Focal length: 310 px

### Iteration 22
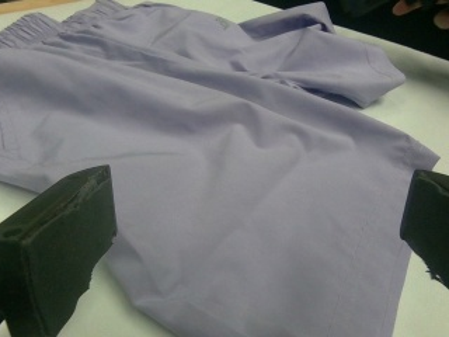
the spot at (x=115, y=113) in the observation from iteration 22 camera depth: 234 millimeters

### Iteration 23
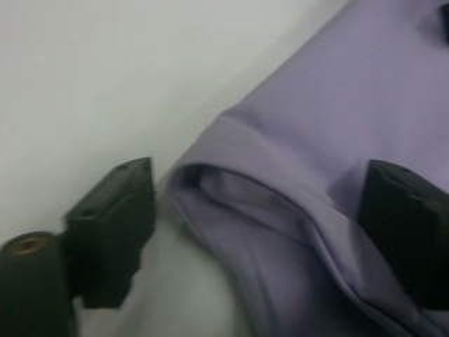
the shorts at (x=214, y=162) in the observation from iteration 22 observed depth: 214 millimeters
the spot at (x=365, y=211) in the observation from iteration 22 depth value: 197 millimeters
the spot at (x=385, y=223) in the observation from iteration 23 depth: 82 millimeters
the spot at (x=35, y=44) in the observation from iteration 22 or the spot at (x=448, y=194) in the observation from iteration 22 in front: The spot at (x=448, y=194) in the observation from iteration 22
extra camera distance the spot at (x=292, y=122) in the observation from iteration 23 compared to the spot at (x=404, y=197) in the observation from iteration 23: 30 millimeters
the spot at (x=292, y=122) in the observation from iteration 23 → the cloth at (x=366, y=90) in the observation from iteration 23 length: 38 millimeters
